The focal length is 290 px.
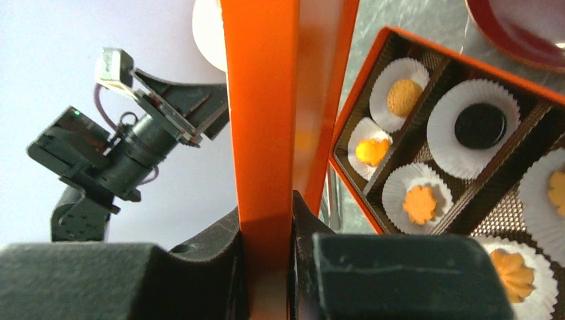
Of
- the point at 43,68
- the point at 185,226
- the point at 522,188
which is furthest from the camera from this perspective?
the point at 185,226

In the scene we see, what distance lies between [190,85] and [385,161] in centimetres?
25.0

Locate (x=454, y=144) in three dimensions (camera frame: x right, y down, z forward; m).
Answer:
(0.172, -0.015, 0.296)

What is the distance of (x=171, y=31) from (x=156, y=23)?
0.113ft

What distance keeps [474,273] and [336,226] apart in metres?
0.489

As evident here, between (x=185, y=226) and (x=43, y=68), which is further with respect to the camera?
(x=185, y=226)

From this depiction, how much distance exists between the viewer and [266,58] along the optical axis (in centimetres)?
6.2

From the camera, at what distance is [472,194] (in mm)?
255

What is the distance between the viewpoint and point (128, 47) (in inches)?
25.18

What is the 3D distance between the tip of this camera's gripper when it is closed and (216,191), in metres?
0.658

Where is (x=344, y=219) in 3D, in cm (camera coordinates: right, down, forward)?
(9.5, 10.3, 48.8)

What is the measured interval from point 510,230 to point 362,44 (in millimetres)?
355

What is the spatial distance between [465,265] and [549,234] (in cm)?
27.6

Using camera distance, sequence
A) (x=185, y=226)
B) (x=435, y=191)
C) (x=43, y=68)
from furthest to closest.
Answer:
1. (x=185, y=226)
2. (x=43, y=68)
3. (x=435, y=191)

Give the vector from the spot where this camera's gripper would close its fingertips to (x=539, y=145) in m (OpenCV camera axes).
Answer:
(0.208, -0.029, 0.081)

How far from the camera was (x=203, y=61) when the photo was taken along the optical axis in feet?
2.317

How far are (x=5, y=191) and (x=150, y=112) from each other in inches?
20.16

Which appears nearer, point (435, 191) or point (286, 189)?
point (286, 189)

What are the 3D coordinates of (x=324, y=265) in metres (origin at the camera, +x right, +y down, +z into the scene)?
(0.004, 0.012, 0.033)

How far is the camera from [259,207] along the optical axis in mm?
83

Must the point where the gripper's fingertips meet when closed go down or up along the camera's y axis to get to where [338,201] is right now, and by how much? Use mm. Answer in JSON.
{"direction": "down", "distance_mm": 56}

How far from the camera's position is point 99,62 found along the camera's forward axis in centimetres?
35.5

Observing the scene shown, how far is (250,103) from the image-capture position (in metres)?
0.067

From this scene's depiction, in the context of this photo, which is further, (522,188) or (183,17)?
(183,17)

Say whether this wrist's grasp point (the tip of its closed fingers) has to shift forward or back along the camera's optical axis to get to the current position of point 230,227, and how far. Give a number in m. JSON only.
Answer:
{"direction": "back", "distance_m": 0.058}

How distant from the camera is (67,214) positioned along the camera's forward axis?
0.347 metres

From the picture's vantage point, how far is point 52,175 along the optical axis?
63.0 cm
